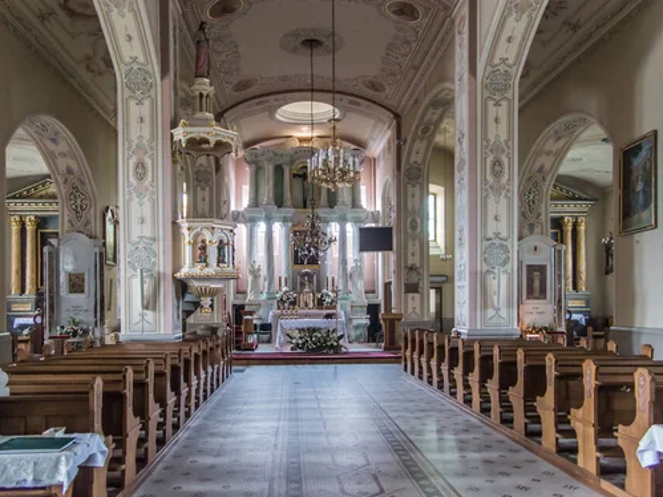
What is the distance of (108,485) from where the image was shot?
4.45m

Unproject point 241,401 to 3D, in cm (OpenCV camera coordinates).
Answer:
(-118, 200, 829)

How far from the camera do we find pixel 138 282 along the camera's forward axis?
8.35m

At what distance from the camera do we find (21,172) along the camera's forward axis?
725 inches

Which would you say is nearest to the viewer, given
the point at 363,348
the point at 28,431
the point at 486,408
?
the point at 28,431

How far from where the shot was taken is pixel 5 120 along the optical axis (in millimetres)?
9079

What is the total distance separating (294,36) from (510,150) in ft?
17.7

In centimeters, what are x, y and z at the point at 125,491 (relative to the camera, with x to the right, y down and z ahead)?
(-141, 166, 433)

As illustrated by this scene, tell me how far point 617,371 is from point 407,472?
5.83 ft

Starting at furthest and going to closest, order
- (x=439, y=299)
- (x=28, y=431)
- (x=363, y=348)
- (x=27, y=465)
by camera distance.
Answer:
(x=439, y=299), (x=363, y=348), (x=28, y=431), (x=27, y=465)

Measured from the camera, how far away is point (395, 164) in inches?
627

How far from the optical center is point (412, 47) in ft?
40.1

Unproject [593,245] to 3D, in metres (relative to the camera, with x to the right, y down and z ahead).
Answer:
(8.48, -0.11, 20.79)

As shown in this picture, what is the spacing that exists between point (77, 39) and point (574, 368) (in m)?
9.36

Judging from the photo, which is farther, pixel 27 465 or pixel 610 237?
pixel 610 237

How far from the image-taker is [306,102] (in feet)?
59.9

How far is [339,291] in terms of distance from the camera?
19.5 m

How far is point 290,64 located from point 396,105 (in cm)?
306

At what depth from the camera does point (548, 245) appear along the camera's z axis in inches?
537

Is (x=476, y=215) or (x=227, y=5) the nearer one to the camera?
(x=476, y=215)

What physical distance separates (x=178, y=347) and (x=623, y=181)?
666cm

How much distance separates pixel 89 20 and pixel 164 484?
26.5 ft

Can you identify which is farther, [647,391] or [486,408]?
[486,408]
